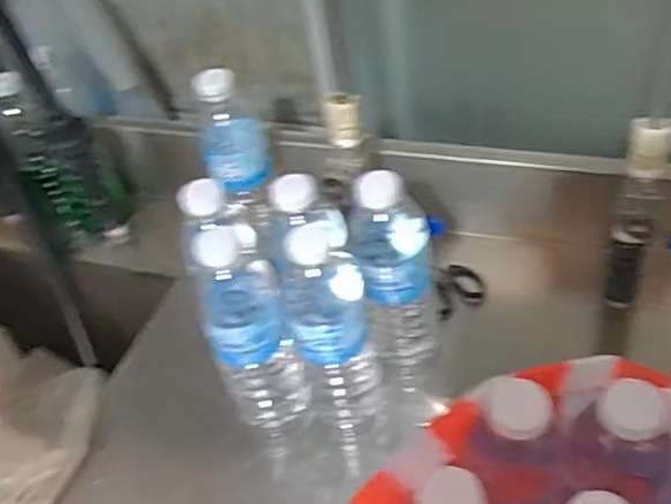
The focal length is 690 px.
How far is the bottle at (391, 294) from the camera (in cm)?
58.1
